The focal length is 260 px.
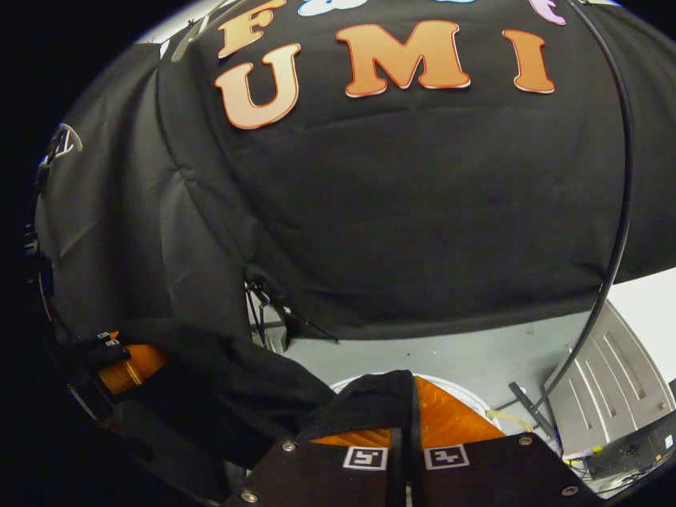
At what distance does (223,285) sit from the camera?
94.0 centimetres

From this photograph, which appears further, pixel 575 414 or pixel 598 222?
pixel 598 222

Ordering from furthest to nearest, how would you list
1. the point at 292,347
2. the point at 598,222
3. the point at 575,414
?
1. the point at 292,347
2. the point at 598,222
3. the point at 575,414

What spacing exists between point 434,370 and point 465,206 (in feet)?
2.309

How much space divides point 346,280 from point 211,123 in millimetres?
866

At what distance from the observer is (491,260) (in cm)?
79.4

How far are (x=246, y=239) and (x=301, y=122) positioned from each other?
51.2 centimetres

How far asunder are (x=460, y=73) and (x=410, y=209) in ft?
1.720

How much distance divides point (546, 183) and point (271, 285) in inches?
42.96

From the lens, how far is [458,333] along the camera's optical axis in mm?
943

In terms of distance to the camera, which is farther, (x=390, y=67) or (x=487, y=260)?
(x=487, y=260)

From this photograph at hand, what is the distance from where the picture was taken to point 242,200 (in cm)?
90.5

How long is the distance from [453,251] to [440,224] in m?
0.125

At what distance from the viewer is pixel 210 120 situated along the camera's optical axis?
75.4 cm

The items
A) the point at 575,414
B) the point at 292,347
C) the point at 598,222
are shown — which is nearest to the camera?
the point at 575,414

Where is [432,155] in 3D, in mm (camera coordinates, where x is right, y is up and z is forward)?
(264, 332, 668)

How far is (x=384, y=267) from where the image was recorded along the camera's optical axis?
2.942ft

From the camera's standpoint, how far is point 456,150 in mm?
642

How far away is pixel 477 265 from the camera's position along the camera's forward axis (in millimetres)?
814

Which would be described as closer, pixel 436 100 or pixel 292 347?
pixel 436 100

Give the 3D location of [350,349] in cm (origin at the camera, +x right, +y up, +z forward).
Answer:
(3.6, -46.8, 104.5)

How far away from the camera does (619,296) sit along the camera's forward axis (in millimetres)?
287

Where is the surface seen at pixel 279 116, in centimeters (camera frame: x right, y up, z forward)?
(-21.6, 49.1, 70.6)
